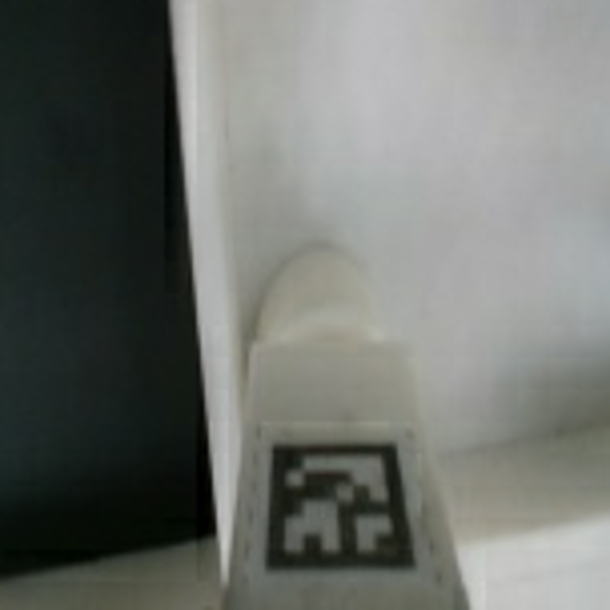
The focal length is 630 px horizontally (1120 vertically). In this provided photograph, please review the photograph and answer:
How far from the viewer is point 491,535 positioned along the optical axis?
0.144 meters

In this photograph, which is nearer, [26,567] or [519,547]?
[519,547]

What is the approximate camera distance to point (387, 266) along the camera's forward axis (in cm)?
15.7

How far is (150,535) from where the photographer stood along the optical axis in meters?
0.168

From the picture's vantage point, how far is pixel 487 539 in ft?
0.472

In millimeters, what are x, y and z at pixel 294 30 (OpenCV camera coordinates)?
(-2, -35, 146)

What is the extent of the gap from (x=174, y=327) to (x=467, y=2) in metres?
0.082

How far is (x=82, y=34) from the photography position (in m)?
0.145

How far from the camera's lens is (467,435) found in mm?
166

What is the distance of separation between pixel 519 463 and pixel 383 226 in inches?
1.93

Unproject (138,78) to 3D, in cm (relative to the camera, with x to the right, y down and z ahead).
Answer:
(-3.9, -2.9, 14.8)

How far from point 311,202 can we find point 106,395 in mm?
59

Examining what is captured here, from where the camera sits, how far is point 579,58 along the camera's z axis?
5.94 inches

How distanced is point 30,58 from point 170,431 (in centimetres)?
6.0

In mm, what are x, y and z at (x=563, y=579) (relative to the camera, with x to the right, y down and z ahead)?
(59, 35, 145)

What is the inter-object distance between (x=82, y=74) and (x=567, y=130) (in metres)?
0.114

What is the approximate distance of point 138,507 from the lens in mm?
166

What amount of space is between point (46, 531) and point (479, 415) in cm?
11.5

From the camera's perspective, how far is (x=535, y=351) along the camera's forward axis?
0.163 meters

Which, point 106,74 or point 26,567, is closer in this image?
point 106,74
